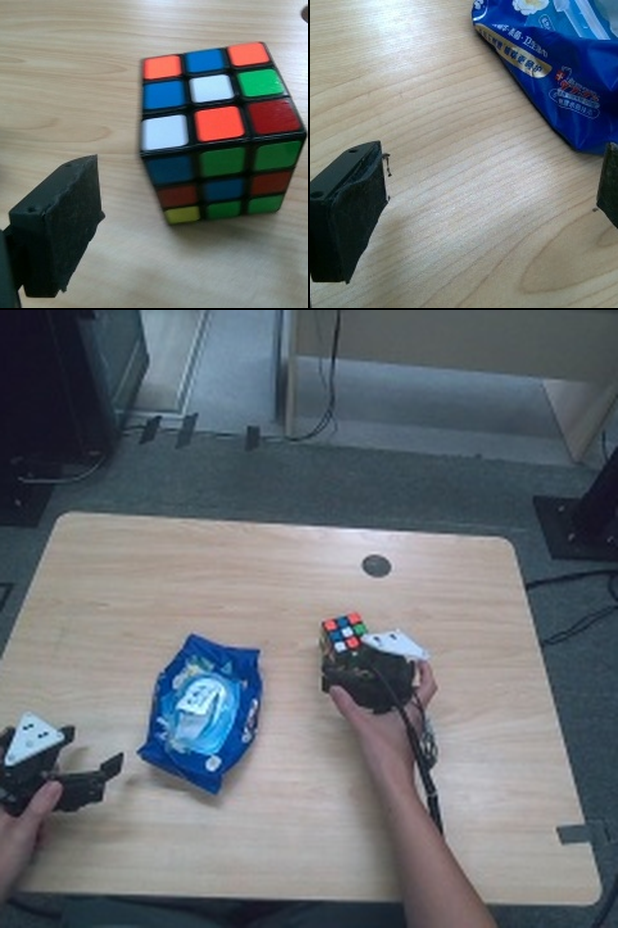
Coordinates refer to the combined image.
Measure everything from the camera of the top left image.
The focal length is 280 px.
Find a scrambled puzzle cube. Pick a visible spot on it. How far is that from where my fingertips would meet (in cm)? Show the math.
Where the fingertips would meet: at (204, 169), depth ≈ 11.2 cm
Scrambled puzzle cube: at (220, 131), depth ≈ 9.3 cm
Ahead = object depth − fingertip depth = 9.3 − 11.2 = -1.9 cm
Right of the fingertips ≈ 0.4 cm
Down from the fingertips ≈ -1.4 cm
Straight-line distance = √(ahead² + right² + down²) = √((-1.9)² + 0.4² + (-1.4)²) = 2.4 cm
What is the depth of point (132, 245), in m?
0.131
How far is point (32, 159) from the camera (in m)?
0.170
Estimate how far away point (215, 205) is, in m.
0.122
